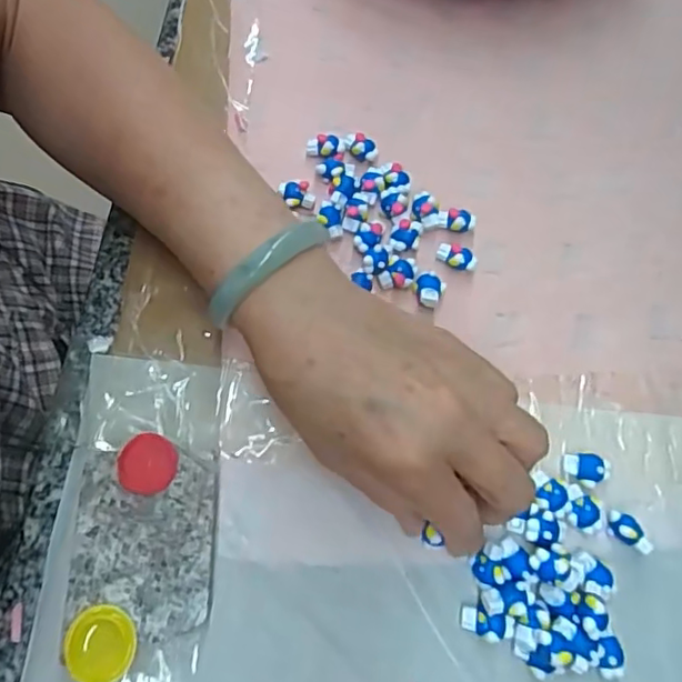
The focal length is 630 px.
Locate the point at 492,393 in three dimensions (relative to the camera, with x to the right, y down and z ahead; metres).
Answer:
(0.063, 0.019, 0.276)

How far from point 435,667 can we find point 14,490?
0.752ft

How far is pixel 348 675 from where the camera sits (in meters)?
0.303

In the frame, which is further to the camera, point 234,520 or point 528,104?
point 528,104

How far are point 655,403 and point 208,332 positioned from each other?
0.237 metres

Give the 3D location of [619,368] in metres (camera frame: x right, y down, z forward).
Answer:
(0.146, 0.010, 0.352)

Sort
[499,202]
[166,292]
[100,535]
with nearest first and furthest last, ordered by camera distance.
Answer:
[100,535], [166,292], [499,202]

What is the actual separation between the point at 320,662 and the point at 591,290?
0.234 meters

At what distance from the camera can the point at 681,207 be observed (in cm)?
38.4

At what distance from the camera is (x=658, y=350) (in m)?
0.358

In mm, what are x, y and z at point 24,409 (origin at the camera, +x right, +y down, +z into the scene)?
(-171, 34, 334)

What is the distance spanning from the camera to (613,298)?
14.31 inches

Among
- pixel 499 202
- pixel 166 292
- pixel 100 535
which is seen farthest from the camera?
pixel 499 202

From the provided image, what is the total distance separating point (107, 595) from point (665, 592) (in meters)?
0.254

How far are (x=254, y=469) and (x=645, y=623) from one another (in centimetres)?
19.2

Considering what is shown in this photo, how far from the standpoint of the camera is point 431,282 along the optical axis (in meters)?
0.341

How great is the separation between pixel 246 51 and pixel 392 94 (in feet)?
0.319

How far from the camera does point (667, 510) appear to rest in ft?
1.098

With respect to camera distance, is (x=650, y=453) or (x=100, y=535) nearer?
(x=100, y=535)

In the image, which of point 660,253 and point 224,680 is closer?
point 224,680

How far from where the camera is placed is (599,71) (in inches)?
15.75

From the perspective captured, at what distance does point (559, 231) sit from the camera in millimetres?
369

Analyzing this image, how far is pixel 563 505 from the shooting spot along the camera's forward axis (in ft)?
1.058
